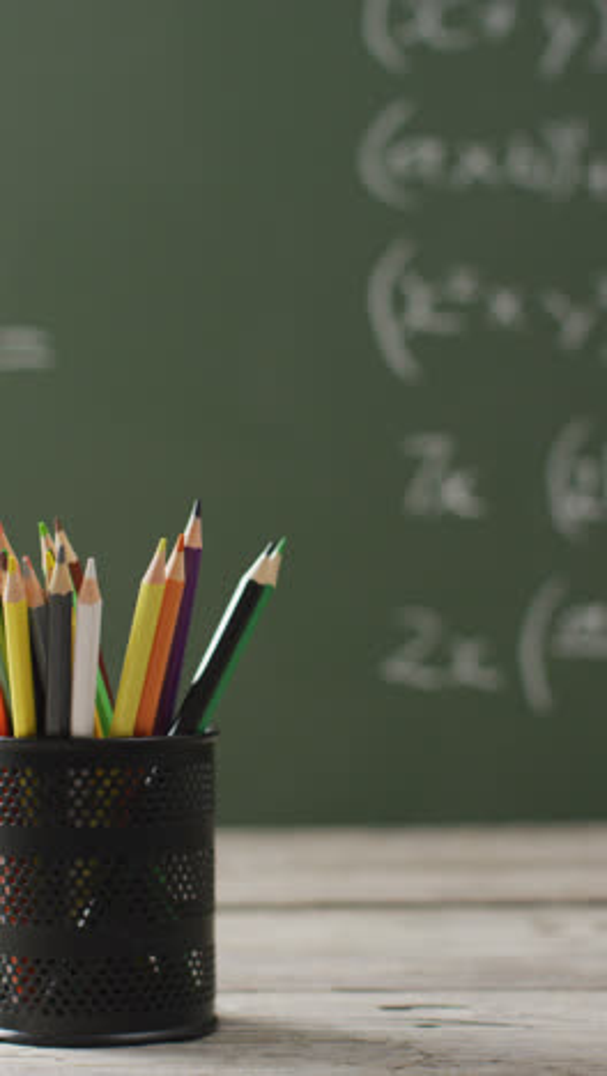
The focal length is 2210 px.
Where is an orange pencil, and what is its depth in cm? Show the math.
Pixel: (162, 640)
Opposite edges: (143, 734), (182, 536)
Size in pixels = sqrt((182 - 143)**2 + (734 - 536)**2) = 202 px
True size ~ 6.5 cm
Distance from the camera = focal length * true size / size in pixels = 2210 * 6.5 / 202 = 71.1 cm
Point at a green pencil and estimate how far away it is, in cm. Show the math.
Pixel: (228, 642)
Opposite edges: (182, 734), (281, 539)
Size in pixels = sqrt((281 - 182)**2 + (734 - 539)**2) = 219 px
True size ~ 7.2 cm
Distance from the camera = focal length * true size / size in pixels = 2210 * 7.2 / 219 = 72.7 cm
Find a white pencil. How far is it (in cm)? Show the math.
Pixel: (86, 654)
Opposite edges: (81, 734), (90, 557)
Size in pixels = sqrt((90 - 81)**2 + (734 - 557)**2) = 177 px
True size ~ 5.5 cm
Distance from the camera = focal length * true size / size in pixels = 2210 * 5.5 / 177 = 68.7 cm
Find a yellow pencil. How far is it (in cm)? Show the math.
Pixel: (139, 644)
Opposite edges: (120, 734), (164, 539)
Size in pixels = sqrt((164 - 120)**2 + (734 - 539)**2) = 200 px
True size ~ 6.4 cm
Distance from the camera = focal length * true size / size in pixels = 2210 * 6.4 / 200 = 70.7 cm
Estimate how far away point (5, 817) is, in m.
0.70
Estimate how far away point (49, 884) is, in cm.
69.4
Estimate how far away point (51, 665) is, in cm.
69.4
